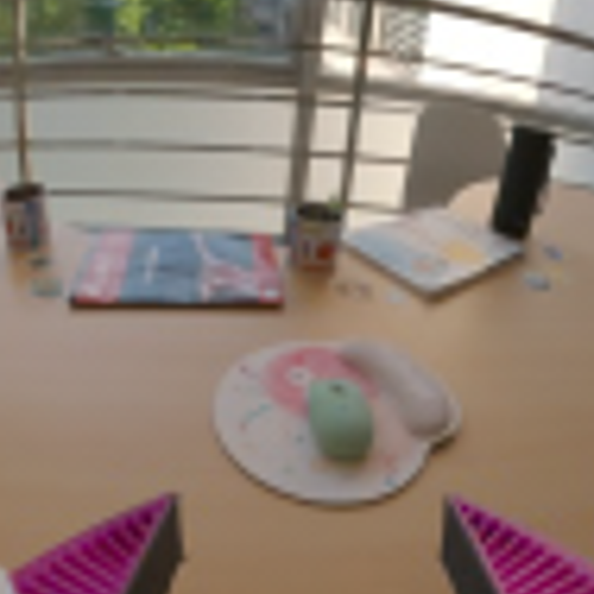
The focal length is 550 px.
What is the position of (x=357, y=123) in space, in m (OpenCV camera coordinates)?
(0.222, -0.650, 1.991)

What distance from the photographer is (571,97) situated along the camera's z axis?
6.714 feet

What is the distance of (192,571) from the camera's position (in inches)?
15.06

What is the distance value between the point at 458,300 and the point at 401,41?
1.486 m

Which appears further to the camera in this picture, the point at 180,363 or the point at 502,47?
the point at 502,47

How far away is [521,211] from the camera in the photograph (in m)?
0.942

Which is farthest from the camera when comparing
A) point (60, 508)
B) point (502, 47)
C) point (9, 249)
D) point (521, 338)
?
point (502, 47)

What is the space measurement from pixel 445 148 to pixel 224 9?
0.971m

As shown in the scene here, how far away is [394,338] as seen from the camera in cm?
66.7

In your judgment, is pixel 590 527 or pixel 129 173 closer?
pixel 590 527

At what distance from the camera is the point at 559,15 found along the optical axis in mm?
2653

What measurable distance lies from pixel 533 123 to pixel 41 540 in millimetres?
2303

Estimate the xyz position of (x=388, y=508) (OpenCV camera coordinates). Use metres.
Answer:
(0.079, 0.184, 0.452)

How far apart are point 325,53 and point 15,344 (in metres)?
1.707

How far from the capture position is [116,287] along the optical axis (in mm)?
696

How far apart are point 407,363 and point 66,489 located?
371 mm

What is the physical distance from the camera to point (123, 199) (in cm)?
218.5

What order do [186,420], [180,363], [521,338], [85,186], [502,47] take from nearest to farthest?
[186,420] → [180,363] → [521,338] → [502,47] → [85,186]

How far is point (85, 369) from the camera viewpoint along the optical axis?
1.857 ft

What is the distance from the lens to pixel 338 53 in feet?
6.120

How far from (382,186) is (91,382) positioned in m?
1.806

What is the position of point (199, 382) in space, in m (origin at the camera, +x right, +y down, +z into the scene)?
(-0.103, 0.089, 0.570)

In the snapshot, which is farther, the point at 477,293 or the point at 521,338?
the point at 477,293
